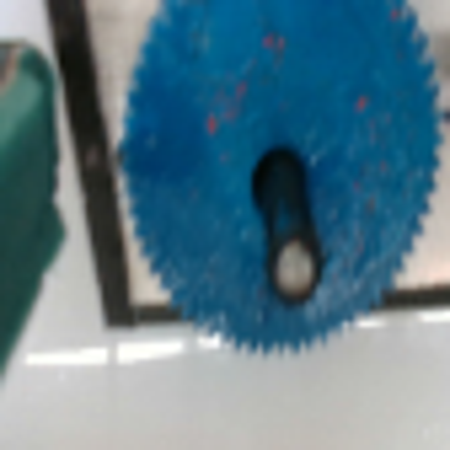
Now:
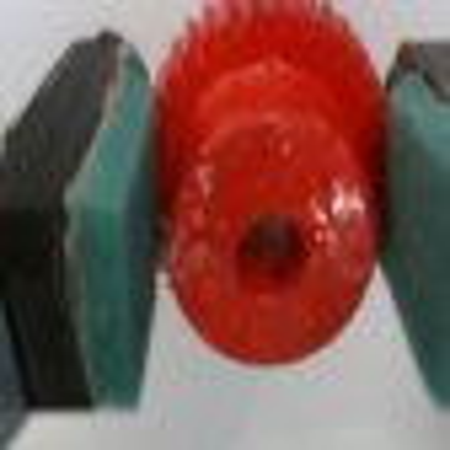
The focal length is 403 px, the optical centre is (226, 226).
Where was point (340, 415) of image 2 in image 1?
[322, 365]
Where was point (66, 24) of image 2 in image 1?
out of view
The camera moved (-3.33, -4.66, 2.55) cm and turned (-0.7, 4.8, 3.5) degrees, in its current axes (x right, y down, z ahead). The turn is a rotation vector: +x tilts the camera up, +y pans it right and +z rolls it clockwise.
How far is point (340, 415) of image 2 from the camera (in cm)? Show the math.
In image 1: (322, 365)
Lens distortion: too large to triangulate
Depth by eye ≈ 30.4 cm
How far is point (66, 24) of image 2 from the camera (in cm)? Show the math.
In image 1: out of view, so can't triangulate
Depth by eye ≈ 21.1 cm
